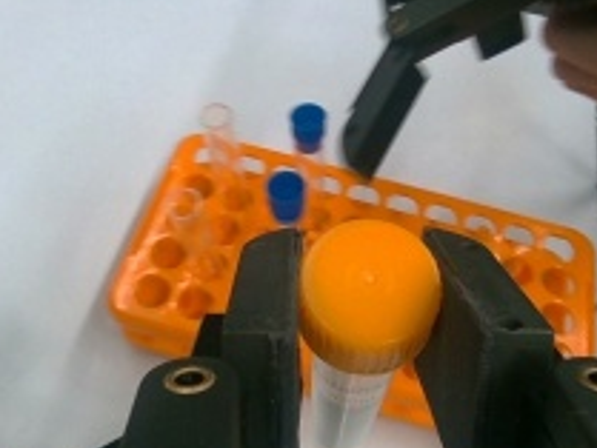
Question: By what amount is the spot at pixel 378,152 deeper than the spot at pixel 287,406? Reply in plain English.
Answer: My estimate is 5 inches.

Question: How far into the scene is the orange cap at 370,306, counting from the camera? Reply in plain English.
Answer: I'd say 3 inches.

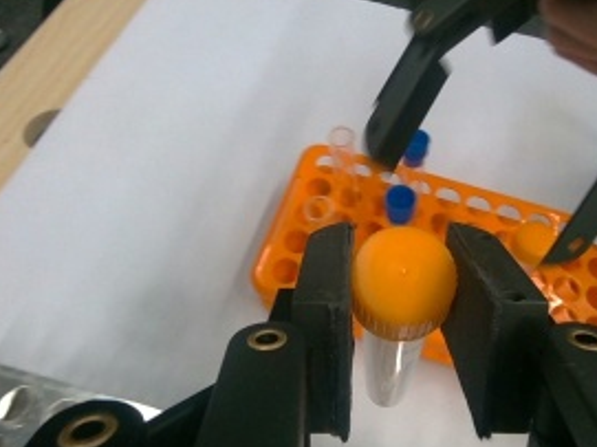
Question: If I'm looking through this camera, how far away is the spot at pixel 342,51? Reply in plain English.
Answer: I'd estimate 19 inches.

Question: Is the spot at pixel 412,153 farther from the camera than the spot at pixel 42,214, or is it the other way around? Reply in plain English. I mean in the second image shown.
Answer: The spot at pixel 42,214 sits farther back.

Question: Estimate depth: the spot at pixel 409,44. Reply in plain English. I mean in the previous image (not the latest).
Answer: About 8 inches.

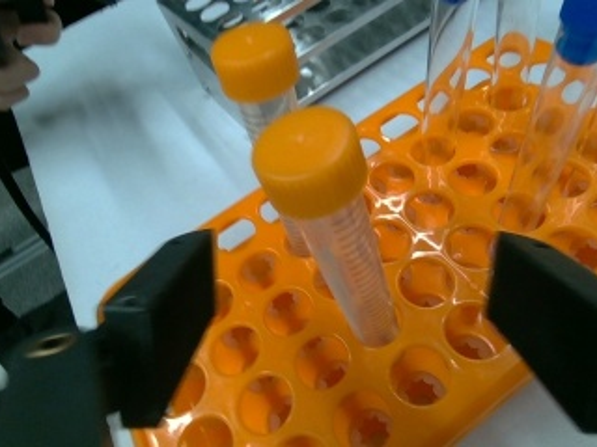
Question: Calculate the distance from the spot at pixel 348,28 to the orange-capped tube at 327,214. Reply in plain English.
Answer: Looks like 9 inches.

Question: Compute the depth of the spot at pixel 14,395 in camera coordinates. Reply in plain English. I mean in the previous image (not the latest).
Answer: 10 inches.

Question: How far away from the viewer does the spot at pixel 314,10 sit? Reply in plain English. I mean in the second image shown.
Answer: The spot at pixel 314,10 sits about 20 inches away.

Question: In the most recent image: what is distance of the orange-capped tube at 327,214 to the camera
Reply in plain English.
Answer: I'd estimate 3 inches.

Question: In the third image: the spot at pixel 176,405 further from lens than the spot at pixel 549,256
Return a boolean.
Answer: true

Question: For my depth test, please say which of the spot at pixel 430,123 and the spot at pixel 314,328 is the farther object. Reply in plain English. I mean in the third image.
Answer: It would be the spot at pixel 430,123.

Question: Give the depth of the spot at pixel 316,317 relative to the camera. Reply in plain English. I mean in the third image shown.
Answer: The depth is 6 inches.

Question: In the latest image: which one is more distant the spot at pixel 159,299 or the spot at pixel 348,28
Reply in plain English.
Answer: The spot at pixel 348,28 is deeper.

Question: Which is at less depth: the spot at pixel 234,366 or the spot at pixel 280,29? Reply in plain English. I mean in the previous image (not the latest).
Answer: Should be the spot at pixel 234,366.

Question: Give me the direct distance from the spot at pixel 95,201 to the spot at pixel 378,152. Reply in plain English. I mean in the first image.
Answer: Roughly 9 inches.

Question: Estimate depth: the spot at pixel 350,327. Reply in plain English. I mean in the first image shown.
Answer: Roughly 3 inches.

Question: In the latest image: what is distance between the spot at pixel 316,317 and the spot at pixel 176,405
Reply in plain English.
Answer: It comes to 2 inches.

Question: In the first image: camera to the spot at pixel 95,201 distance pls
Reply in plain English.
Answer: 15 inches, roughly.

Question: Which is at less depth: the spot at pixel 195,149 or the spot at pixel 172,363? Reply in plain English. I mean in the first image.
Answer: The spot at pixel 172,363.

